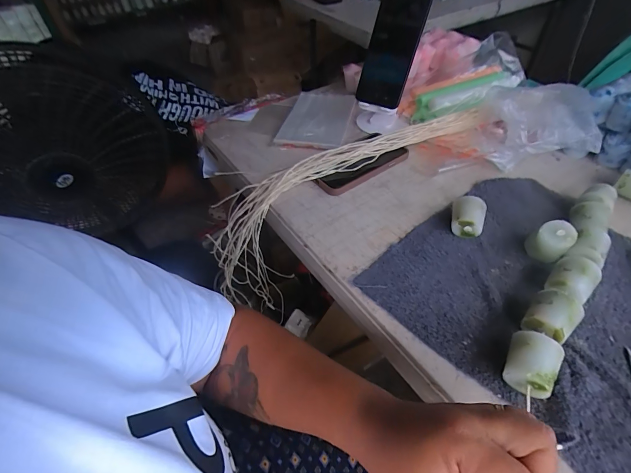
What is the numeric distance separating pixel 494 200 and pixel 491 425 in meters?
0.336

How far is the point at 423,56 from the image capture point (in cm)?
60.1

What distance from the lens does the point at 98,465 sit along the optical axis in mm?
155

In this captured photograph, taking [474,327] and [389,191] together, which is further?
[389,191]

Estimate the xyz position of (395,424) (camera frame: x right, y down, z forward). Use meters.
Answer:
(0.052, 0.123, 0.211)

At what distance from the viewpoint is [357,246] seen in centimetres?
39.6

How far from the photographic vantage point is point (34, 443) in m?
0.142

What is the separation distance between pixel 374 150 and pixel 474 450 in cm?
40.9

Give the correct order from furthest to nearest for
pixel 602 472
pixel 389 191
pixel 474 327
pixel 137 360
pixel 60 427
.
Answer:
pixel 389 191 → pixel 474 327 → pixel 602 472 → pixel 137 360 → pixel 60 427

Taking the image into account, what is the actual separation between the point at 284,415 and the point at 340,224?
231mm

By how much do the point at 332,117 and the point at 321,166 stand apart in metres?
0.159

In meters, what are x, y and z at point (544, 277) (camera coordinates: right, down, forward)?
(0.249, 0.045, 0.352)

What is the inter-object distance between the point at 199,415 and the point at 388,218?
30.8 cm

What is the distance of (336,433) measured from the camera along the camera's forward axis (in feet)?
0.781

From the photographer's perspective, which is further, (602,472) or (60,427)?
(602,472)

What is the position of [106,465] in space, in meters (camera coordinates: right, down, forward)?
(-0.101, 0.112, 0.158)

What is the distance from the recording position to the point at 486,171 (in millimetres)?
484

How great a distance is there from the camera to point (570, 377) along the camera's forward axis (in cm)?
28.2

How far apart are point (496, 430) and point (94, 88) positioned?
2.526 ft

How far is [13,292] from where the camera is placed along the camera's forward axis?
0.164 meters

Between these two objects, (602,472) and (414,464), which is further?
(602,472)

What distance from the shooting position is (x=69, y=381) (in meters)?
0.167

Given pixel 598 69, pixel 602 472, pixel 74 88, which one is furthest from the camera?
pixel 598 69
